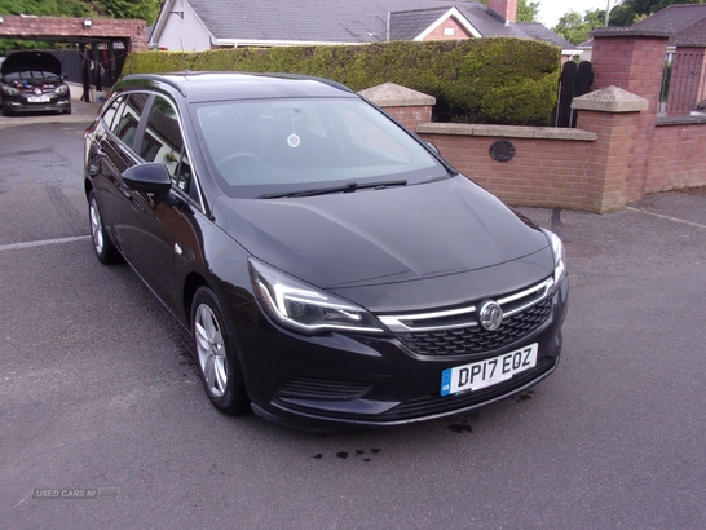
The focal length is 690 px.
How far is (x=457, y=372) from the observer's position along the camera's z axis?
310 centimetres

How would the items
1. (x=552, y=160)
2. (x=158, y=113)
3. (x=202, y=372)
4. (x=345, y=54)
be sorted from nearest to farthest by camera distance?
(x=202, y=372)
(x=158, y=113)
(x=552, y=160)
(x=345, y=54)

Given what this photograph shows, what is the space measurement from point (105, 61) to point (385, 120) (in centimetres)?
2666

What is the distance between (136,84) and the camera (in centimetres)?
543

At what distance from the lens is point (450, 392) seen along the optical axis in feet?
10.2

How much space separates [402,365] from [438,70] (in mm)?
7080

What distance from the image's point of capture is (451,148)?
8.62m

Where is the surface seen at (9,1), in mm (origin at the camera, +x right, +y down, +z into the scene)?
(-13011, -9970, 26124)

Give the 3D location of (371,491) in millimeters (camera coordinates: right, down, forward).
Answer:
(82, 995, 3025)

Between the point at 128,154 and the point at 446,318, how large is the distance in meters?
3.05

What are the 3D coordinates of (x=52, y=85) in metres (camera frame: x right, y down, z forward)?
(-10.01, -5.96, 22.96)

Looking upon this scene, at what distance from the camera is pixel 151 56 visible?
22.7 m

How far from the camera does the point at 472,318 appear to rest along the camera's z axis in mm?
3109

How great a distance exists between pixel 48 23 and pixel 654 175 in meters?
19.0

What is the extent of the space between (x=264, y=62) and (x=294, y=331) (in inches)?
539

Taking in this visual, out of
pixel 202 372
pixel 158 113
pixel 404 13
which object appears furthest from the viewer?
pixel 404 13

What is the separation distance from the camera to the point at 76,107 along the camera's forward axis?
1054 inches

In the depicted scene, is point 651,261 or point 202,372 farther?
point 651,261

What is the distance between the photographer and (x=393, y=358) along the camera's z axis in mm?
2990

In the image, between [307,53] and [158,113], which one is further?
[307,53]

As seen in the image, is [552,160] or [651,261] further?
[552,160]

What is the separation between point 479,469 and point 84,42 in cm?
2745

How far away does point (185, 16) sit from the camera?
30808 millimetres
